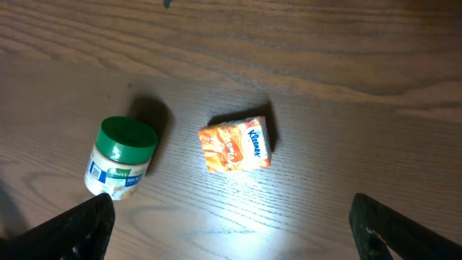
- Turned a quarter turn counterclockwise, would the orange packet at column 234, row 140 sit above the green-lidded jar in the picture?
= yes
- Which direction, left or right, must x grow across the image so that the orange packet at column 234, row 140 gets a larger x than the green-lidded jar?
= right
